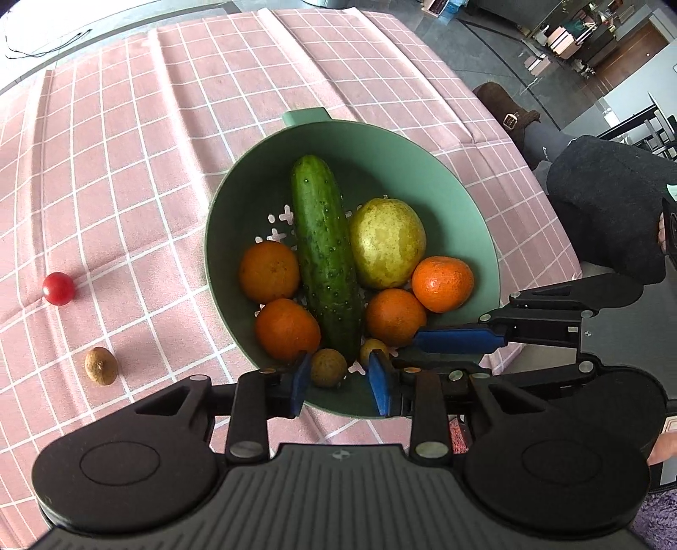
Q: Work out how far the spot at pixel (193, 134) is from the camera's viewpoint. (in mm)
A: Depth: 246 millimetres.
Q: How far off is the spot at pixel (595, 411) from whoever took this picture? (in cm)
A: I'd say 7.9 centimetres.
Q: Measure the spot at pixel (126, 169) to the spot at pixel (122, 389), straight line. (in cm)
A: About 18.4 centimetres.
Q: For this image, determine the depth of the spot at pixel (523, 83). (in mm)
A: Estimated at 1504 millimetres.
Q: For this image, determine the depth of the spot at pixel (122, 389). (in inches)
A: About 7.0 inches from the camera.
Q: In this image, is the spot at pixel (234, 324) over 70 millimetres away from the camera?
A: yes
